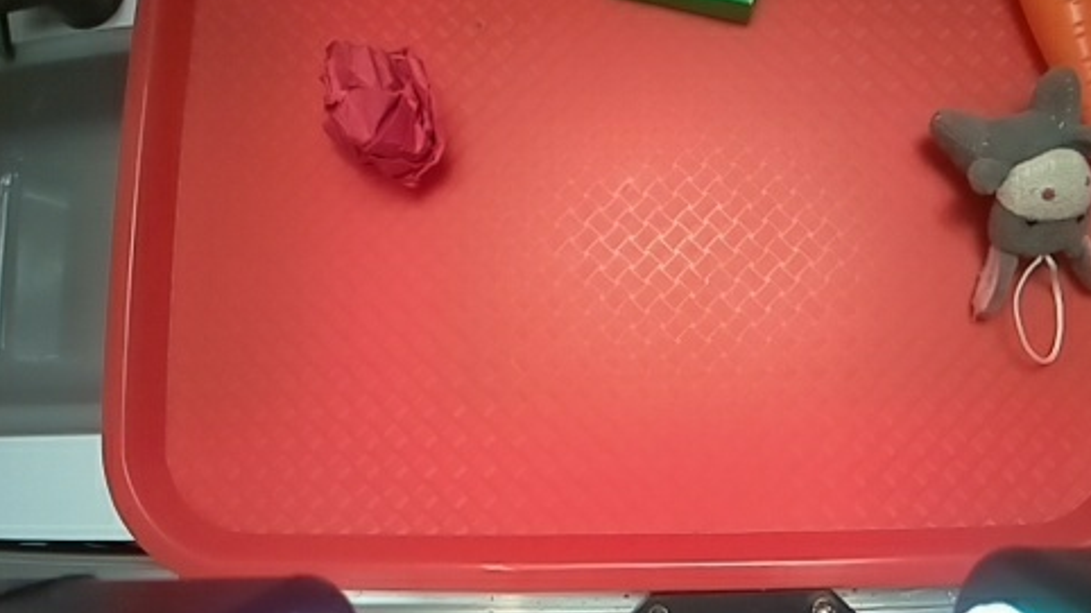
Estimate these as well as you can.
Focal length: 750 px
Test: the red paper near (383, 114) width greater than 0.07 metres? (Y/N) N
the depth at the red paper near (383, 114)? 29.1 centimetres
